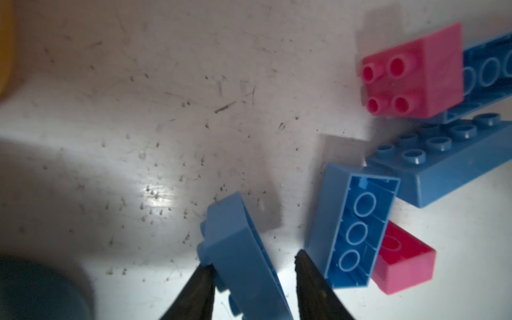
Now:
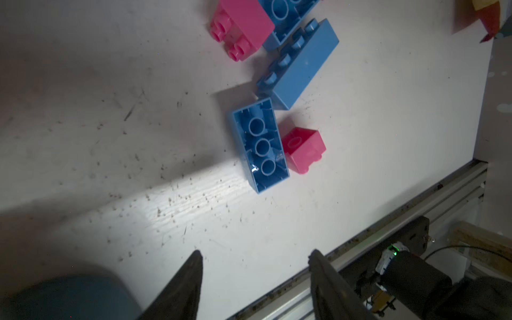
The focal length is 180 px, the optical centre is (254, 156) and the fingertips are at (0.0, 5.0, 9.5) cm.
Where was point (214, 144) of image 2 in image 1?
[292, 191]
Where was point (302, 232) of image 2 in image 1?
out of view
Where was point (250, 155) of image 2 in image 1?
[338, 234]
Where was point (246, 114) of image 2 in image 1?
[363, 183]
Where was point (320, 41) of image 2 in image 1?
[496, 145]
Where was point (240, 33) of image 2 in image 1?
[418, 87]
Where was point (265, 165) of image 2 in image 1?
[346, 256]
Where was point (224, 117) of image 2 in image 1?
[319, 167]
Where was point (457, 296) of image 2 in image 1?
out of view
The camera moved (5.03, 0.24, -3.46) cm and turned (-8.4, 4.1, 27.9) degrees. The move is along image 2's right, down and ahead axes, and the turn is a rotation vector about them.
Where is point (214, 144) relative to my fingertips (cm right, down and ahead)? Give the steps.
Match in image 1: (292, 191)
Lens distortion: small
Corrected for the turn = (292, 191) rotated by (8.4, -4.1, -27.9) degrees = (284, 147)
Shift in x = 284 - 214 = 70 px
Pixels from centre = 284 - 254 = 30 px
Depth = (focal length · move right - pixels from centre · move ahead) / shift = (180 · 5.03 - 30 · (-3.46)) / 70 = (905.4 - (-103.8)) / 70 = 1009.2 / 70 = 14.4 cm
Right of the camera = (x - centre x) · depth / focal length = (214 - 254) · 14.4 / 180 = -3.2 cm
Down from the camera = (y - centre y) · depth / focal length = (144 - 156) · 14.4 / 180 = -1.0 cm
From the fingertips = (right, down, depth) - fingertips = (-3.2, -1.0, 14.4) - (0.0, 5.0, 9.5) = (-3.2, -6.0, 4.9) cm
Is that point where the fingertips would close? no
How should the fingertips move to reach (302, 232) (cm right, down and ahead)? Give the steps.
Match in image 1: out of view, so can't triangulate
Depth ≈ 20.5 cm
Right of the camera ≈ 5.4 cm
Down from the camera ≈ 8.1 cm
From the fingertips = (right, down, depth) - fingertips = (5.4, 8.1, 20.5) - (0.0, 5.0, 9.5) = (5.4, 3.1, 11.0) cm
Is that point where the fingertips would close? no
